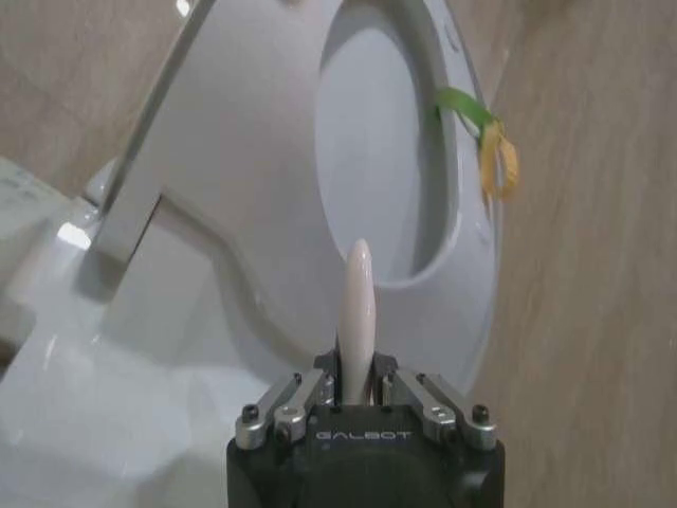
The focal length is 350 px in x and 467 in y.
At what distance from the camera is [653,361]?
0.524 metres

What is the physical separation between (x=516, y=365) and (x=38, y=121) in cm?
85.7

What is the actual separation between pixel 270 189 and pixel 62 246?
149 millimetres

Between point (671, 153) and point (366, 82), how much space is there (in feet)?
1.947

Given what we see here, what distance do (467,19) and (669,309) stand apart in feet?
2.257

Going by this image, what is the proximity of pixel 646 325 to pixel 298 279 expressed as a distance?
58.8cm

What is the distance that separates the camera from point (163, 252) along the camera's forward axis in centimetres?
26.3

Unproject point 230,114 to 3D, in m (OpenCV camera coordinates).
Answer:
(-0.083, -0.082, 0.259)

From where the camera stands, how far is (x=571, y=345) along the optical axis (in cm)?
61.6

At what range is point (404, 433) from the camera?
128 millimetres

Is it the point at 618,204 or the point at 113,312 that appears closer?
the point at 113,312

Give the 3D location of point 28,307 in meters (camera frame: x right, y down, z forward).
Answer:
(-0.202, 0.023, 0.223)

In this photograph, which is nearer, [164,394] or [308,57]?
[164,394]

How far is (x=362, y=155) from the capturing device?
0.413 metres

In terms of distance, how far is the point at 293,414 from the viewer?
12.9cm

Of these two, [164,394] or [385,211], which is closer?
[164,394]

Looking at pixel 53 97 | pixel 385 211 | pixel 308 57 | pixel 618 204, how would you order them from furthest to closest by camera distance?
pixel 618 204 → pixel 53 97 → pixel 385 211 → pixel 308 57

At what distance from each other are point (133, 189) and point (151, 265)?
0.043m

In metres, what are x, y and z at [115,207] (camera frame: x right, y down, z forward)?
(-0.158, -0.028, 0.242)

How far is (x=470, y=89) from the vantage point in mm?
479

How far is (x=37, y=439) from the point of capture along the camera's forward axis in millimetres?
185

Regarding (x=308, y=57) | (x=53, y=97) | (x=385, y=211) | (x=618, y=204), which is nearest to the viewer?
(x=308, y=57)

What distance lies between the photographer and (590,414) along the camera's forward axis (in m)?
0.559
